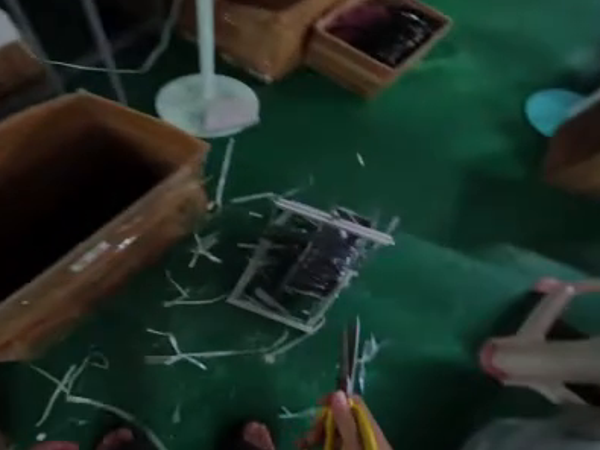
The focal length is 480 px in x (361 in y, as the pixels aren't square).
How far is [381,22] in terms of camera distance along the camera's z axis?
1.340m

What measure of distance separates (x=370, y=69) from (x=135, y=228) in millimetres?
997

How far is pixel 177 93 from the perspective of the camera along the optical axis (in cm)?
141.9

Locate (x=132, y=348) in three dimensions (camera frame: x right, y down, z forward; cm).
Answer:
(-39.6, 37.7, 116.8)

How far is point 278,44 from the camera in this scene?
1252mm

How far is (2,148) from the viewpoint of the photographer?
878 mm

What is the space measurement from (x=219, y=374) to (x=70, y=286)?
492 mm

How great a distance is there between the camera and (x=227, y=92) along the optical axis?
1382mm

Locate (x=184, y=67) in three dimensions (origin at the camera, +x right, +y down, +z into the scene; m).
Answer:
(-0.415, -0.751, 1.615)

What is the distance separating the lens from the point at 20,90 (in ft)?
4.020

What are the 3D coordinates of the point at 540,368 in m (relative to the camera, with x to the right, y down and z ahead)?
(0.555, 0.432, 1.196)

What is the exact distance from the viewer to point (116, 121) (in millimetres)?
902

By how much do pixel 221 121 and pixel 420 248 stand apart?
766 millimetres

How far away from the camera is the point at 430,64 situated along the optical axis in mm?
1713

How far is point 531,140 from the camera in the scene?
166.1cm
